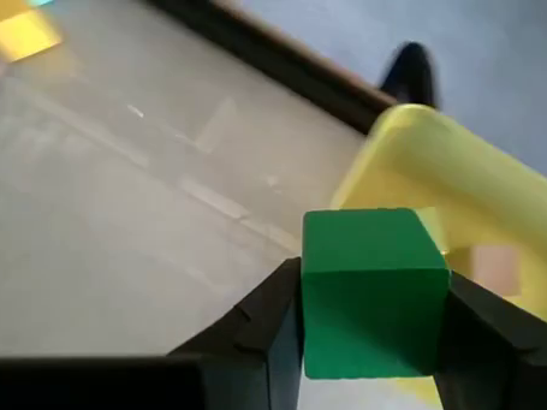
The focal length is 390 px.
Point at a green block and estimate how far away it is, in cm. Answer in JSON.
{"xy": [369, 289], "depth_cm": 8.2}
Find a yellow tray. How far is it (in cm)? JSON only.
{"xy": [536, 229], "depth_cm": 23.4}
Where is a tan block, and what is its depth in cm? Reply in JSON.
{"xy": [494, 267], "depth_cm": 22.3}
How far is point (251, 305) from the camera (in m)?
0.077
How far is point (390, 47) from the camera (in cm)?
125.4
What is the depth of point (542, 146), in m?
1.244
